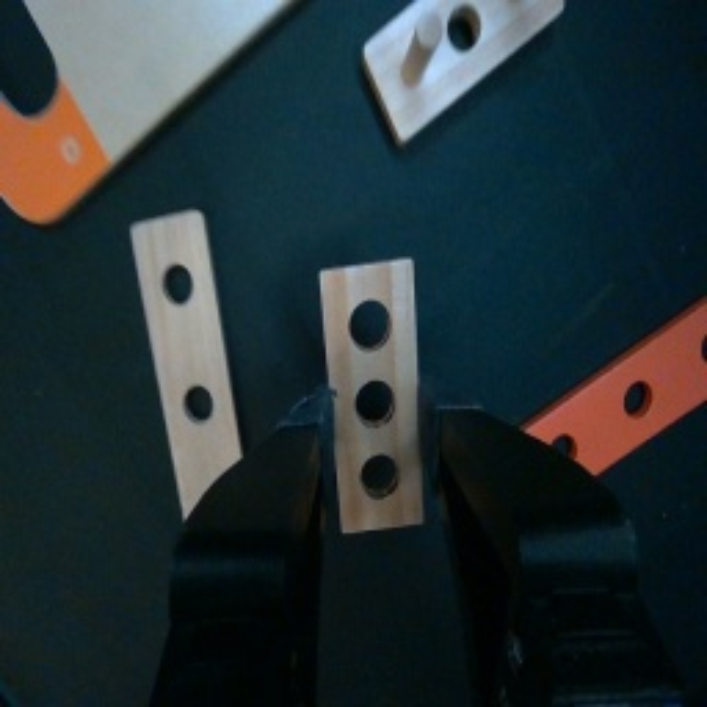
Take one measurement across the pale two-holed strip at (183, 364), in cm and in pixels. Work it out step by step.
True size ≈ 2.8 cm
Endpoints: (157, 369), (225, 357)
Size in pixels = √((225 - 157)² + (369 - 357)²) = 69 px
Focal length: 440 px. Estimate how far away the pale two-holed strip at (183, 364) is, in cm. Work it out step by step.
Depth = focal length × true size / size in pixels = 440 × 2.8 / 69 = 17.9 cm
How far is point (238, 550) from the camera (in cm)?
7.2
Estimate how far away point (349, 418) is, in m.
0.136
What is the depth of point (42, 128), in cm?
16.3
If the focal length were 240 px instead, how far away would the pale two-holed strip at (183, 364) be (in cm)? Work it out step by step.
Depth = focal length × true size / size in pixels = 240 × 2.8 / 69 = 9.7 cm
